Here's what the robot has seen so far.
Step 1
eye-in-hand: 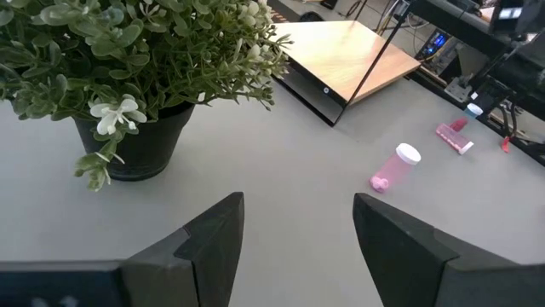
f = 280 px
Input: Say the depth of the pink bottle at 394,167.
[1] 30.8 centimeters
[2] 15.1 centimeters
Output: 1
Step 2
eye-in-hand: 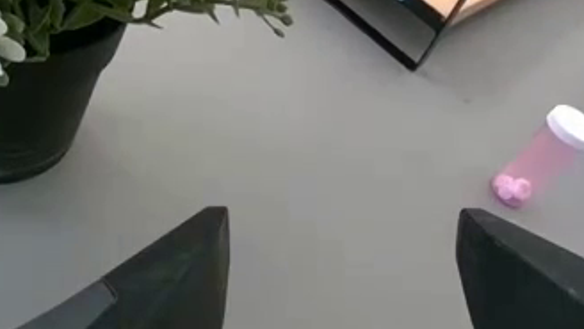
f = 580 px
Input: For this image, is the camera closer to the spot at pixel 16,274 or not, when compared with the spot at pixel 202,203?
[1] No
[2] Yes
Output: 2
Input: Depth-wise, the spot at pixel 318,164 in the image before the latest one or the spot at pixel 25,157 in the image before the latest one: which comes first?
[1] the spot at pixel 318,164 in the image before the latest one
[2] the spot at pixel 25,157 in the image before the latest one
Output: 2
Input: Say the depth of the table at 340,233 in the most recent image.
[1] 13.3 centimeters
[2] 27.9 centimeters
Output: 2
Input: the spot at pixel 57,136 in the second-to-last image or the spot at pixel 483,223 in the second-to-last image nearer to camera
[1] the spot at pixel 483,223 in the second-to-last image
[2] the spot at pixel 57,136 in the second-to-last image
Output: 2
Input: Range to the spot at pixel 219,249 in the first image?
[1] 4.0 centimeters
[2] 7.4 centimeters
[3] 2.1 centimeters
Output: 2
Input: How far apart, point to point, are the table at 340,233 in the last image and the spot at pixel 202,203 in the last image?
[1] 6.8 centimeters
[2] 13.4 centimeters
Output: 1
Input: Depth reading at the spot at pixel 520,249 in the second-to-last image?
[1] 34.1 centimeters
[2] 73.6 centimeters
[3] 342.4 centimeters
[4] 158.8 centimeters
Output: 1
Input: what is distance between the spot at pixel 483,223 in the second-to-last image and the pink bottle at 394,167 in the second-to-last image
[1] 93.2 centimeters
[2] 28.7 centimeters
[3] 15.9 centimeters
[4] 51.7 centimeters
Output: 3
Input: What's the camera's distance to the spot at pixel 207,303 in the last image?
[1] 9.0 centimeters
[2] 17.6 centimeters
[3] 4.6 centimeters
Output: 1
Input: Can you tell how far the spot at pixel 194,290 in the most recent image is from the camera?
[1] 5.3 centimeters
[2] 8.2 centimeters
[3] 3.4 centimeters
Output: 2
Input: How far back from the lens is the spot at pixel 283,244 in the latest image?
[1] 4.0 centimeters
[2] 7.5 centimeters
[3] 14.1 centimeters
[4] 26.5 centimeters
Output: 4
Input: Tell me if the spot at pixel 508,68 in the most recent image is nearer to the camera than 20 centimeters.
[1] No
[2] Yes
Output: 1
